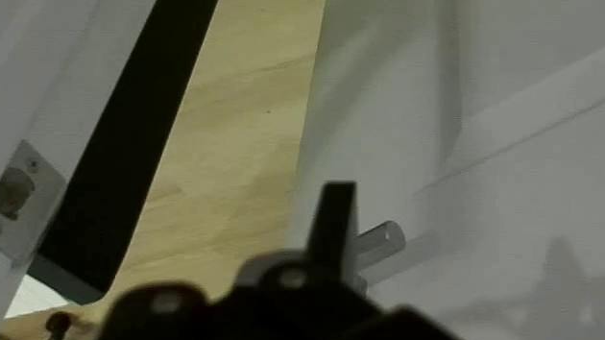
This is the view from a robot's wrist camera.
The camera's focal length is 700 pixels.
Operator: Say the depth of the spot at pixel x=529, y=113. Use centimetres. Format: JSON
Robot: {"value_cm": 45.4}
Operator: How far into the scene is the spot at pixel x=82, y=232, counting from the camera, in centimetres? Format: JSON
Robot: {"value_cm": 82.0}
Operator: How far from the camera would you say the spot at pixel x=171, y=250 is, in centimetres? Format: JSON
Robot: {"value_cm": 221.4}
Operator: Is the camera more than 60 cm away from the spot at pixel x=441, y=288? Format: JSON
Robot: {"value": false}
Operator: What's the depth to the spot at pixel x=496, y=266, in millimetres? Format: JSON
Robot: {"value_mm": 407}
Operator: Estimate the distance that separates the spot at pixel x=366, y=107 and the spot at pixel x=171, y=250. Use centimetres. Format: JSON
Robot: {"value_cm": 170.3}
